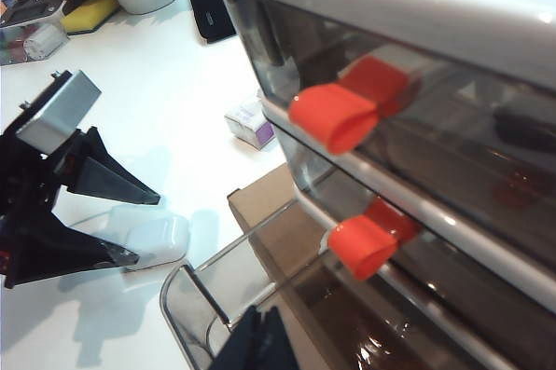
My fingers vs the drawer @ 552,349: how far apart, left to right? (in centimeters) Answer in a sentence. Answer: The left-right offset of the drawer @ 552,349 with respect to the end effector is 6.8 centimeters to the right.
